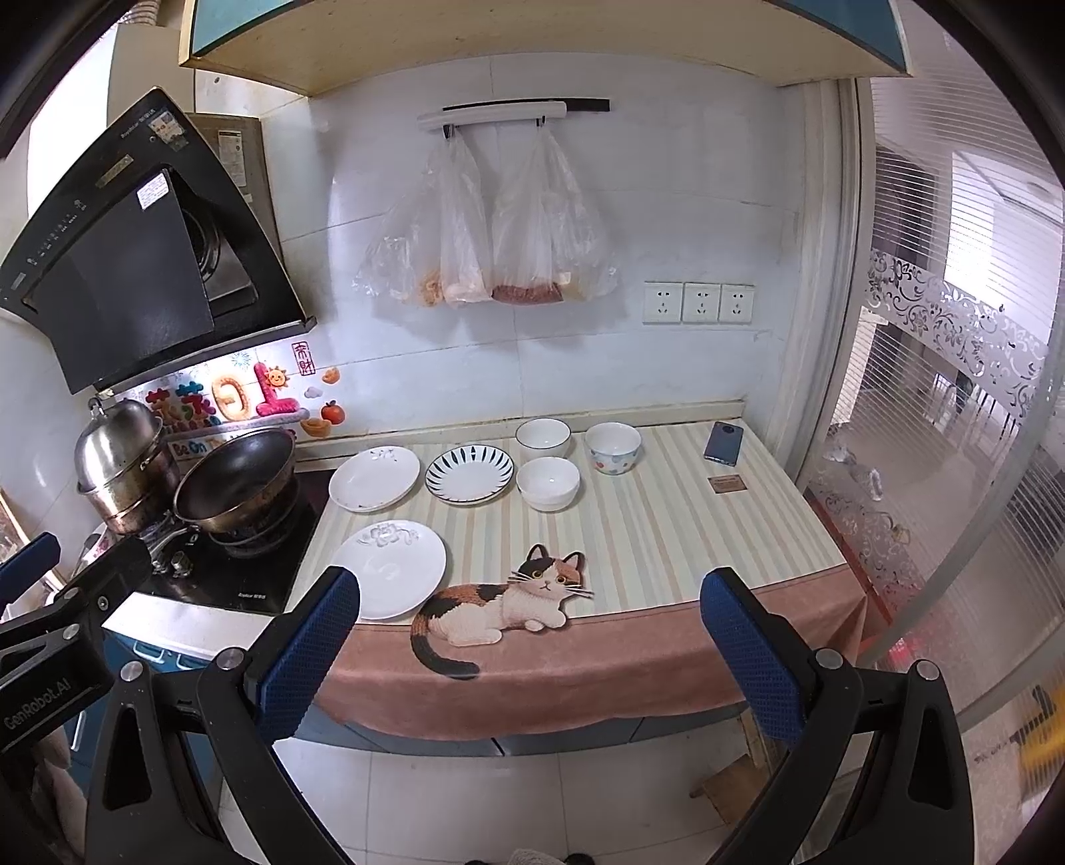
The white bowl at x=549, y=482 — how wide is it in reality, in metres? 0.12 metres
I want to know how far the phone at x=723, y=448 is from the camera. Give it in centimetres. 86 centimetres
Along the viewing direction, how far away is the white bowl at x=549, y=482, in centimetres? 79 centimetres
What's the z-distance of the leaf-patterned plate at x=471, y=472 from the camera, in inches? 34 inches
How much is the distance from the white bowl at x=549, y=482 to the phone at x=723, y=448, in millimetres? 415 millimetres
